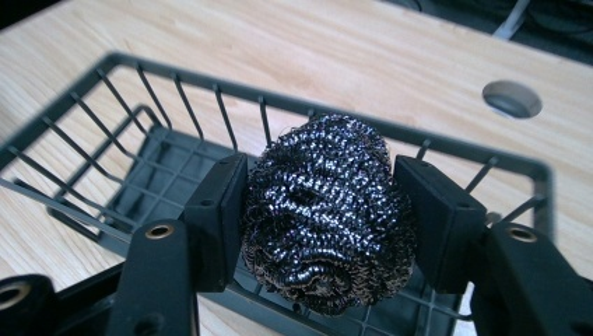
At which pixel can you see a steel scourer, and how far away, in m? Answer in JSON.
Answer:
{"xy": [326, 210], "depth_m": 0.081}

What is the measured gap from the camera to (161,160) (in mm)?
215

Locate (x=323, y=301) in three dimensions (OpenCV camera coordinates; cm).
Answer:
(0.8, 3.8, 8.6)

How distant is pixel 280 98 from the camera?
151 mm

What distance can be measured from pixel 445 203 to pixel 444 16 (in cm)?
176.8

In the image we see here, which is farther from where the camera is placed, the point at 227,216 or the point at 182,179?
the point at 182,179

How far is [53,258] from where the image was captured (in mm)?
218

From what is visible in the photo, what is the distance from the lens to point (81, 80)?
167mm

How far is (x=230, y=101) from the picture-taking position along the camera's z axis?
0.968 ft

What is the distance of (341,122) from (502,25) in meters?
1.680

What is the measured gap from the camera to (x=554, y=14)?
1469mm

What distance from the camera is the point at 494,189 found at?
9.04 inches

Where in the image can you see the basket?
(105,161)

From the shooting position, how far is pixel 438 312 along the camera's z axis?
6.22 inches

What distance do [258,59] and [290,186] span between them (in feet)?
0.898

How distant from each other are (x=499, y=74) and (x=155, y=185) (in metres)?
0.327

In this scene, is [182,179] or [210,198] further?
[182,179]

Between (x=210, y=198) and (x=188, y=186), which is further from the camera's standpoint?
(x=188, y=186)

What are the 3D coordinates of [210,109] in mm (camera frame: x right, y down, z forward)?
(-82, -55, 290)
